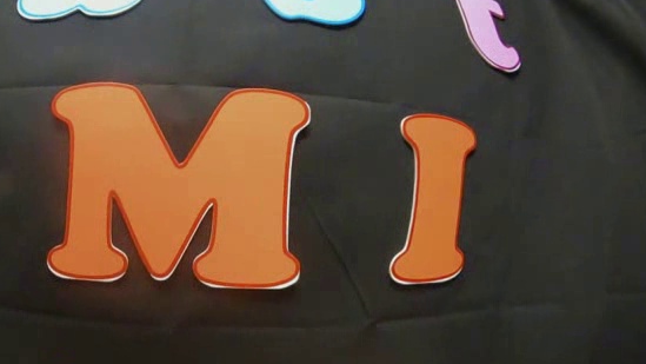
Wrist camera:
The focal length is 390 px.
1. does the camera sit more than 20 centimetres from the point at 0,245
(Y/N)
Y
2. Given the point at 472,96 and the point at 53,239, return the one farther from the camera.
Farther: the point at 472,96
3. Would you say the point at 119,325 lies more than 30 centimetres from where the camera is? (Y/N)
Y
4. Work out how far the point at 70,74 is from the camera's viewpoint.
It's roughly 43.7 centimetres from the lens.
